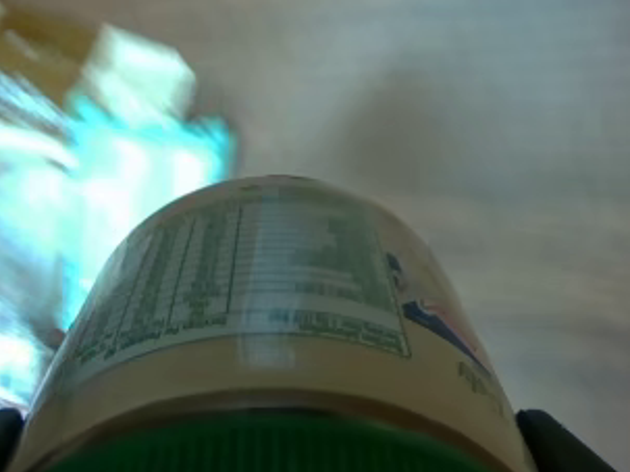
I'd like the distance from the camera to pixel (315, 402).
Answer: ~0.068 meters
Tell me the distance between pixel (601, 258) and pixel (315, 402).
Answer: ~0.292 meters
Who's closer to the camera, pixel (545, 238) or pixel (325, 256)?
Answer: pixel (325, 256)
